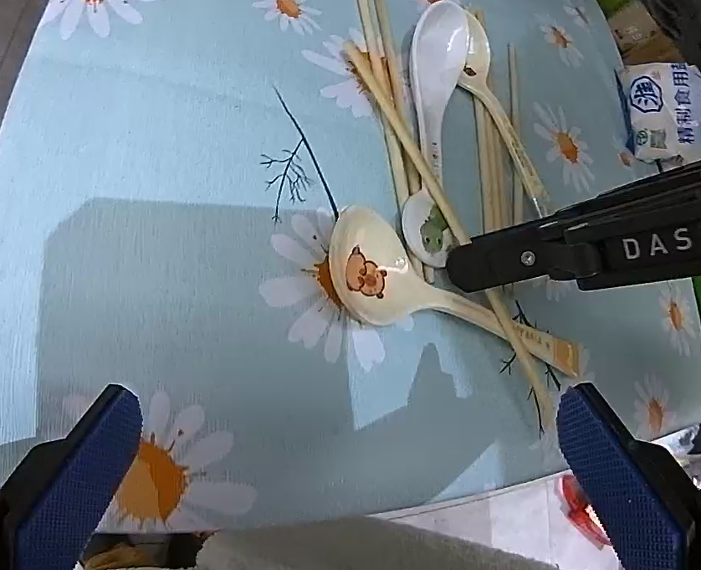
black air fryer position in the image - Not in frame.
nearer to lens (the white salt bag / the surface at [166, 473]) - The surface at [166, 473].
